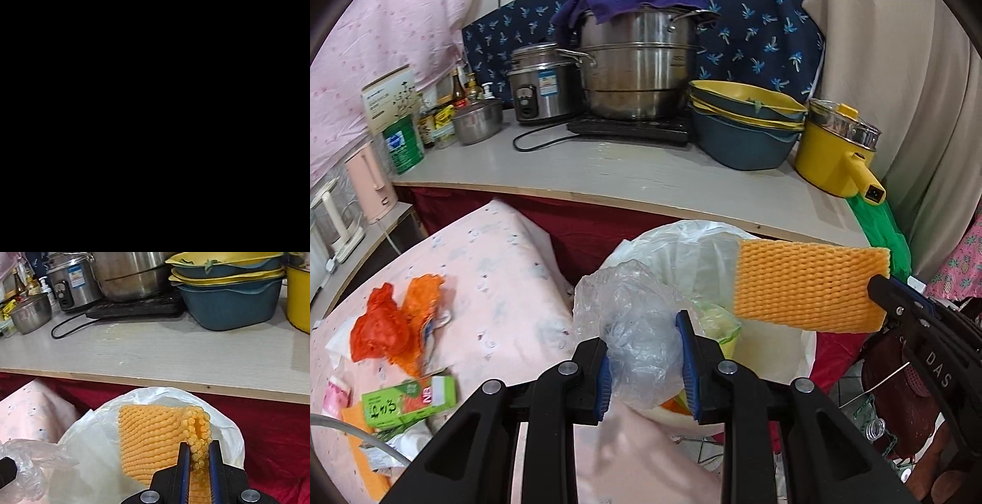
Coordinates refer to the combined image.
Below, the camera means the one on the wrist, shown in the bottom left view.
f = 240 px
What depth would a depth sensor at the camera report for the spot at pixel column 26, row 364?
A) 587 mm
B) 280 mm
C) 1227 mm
A)
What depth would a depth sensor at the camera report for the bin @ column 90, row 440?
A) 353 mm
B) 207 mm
A)
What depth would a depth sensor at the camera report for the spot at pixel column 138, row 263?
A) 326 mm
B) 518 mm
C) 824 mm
B)
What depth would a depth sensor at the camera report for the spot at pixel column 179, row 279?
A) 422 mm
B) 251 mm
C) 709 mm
A)
